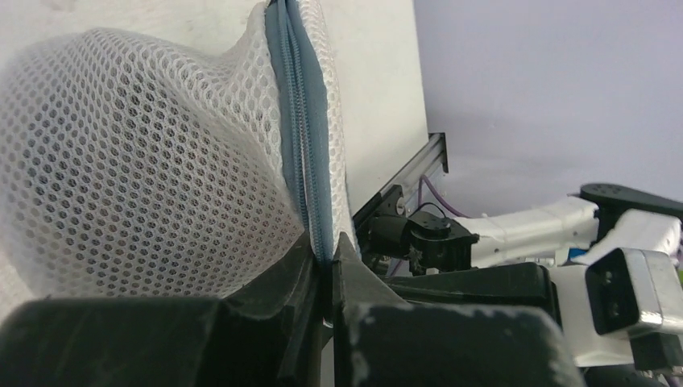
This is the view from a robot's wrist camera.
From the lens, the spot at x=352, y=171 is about 19 in away.
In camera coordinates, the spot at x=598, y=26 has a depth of 20 in.
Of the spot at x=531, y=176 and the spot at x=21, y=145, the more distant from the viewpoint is the spot at x=531, y=176.
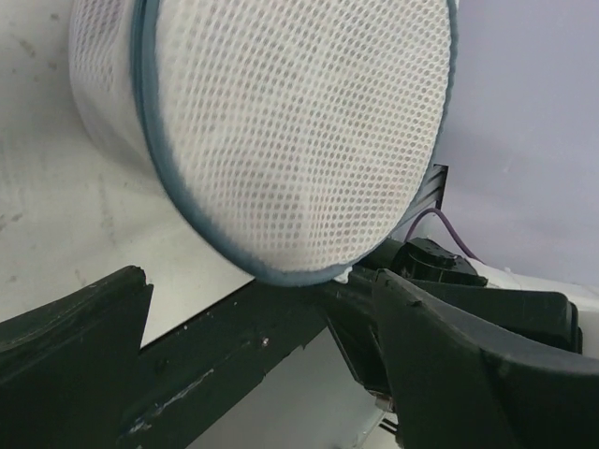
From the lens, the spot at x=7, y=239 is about 8 in away.
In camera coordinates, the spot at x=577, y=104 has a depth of 23 in.
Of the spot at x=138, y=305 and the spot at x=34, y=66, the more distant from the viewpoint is the spot at x=34, y=66.
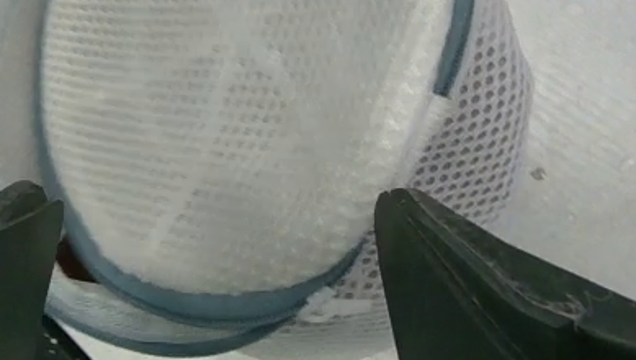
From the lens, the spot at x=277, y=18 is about 7 in away.
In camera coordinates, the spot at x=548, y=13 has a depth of 12 in.
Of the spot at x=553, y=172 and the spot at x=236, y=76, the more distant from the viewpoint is the spot at x=553, y=172.
